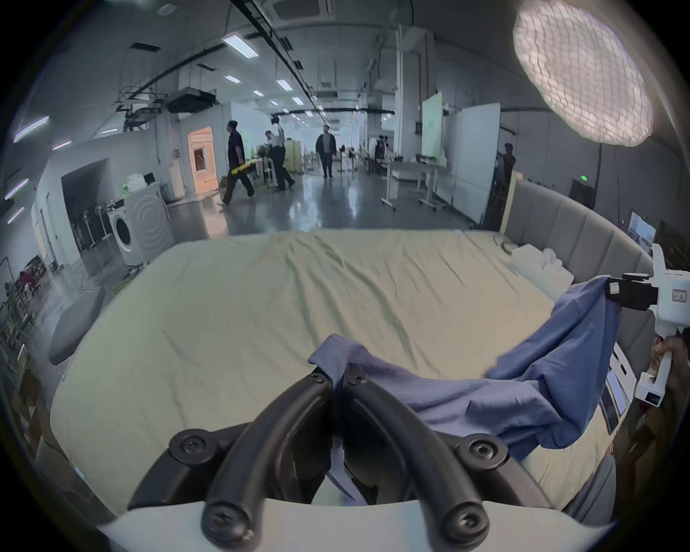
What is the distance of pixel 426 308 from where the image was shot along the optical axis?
50.3 centimetres

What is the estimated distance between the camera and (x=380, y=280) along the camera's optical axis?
0.606 metres

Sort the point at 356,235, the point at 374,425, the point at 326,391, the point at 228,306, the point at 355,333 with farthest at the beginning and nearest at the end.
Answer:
the point at 356,235 > the point at 228,306 > the point at 355,333 > the point at 326,391 > the point at 374,425

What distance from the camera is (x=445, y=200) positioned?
3.494m

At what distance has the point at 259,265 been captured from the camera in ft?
2.212

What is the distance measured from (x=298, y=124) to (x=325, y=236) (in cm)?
672.3

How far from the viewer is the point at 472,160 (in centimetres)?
237.3

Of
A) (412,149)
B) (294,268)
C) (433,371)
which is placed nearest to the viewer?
(433,371)

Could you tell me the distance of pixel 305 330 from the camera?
44.4 cm

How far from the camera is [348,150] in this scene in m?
5.679

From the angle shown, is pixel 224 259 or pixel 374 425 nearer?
pixel 374 425

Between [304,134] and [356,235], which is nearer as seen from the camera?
[356,235]

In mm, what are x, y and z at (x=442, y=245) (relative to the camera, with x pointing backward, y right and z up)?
(-815, 420, 134)

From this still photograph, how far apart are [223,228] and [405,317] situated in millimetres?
2922

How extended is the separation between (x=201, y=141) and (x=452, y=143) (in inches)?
287.41

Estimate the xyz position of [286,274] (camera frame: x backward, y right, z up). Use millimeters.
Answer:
(-627, -185, 7)

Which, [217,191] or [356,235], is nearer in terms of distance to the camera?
[356,235]

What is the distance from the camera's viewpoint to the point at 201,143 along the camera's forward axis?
473.1cm

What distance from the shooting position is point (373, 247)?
2.563ft

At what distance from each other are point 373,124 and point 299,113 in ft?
7.958

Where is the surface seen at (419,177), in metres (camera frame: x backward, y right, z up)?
(-4.219, 1.732, 2.330)

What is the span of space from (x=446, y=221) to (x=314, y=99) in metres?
6.058

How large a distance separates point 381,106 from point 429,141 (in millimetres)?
3560
